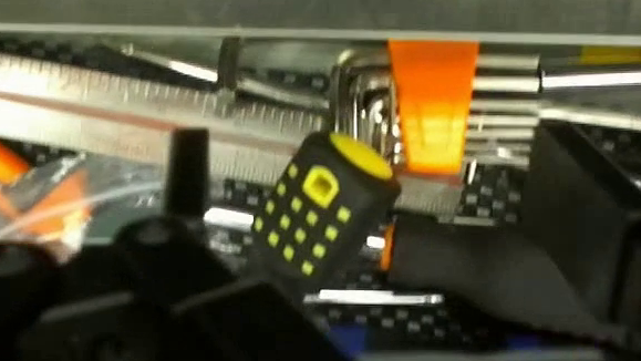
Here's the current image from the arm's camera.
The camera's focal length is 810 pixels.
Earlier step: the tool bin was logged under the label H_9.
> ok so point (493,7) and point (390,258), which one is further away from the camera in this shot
point (390,258)
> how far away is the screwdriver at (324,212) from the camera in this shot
11.7in
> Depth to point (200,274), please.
4.2in
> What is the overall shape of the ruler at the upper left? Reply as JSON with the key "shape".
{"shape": "long flat strip"}
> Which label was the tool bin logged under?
Label H_9
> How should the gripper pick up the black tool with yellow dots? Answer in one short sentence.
Grip it firmly around its dotted black handle and lift it clear of the nearby tools.
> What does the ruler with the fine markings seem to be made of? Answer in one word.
Metal
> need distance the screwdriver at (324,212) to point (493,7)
3.7in
